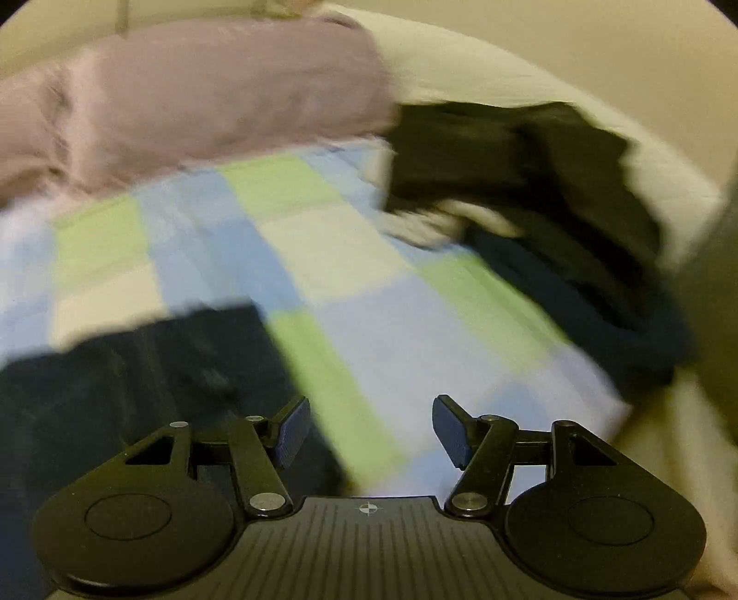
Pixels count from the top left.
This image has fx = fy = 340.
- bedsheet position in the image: 392,333
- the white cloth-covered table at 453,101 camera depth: White cloth-covered table not visible
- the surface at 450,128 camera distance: 17 in
